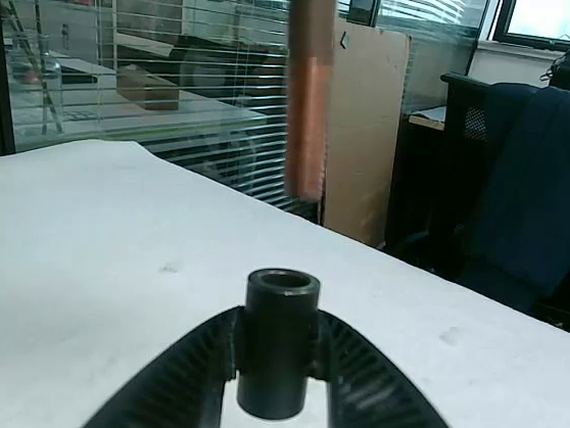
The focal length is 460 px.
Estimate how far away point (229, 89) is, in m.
0.869
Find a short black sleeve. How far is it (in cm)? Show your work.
Location: (282, 337)
Edge pixels: (271, 419), (281, 269)
Size in the image = sqrt((281 - 271)^2 + (419 - 269)^2) = 150 px
True size: about 4.3 cm
Distance from the camera = focal length * true size / size in the image = 460 * 4.3 / 150 = 13.2 cm
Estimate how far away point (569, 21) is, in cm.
185.0
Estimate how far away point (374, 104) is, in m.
1.136
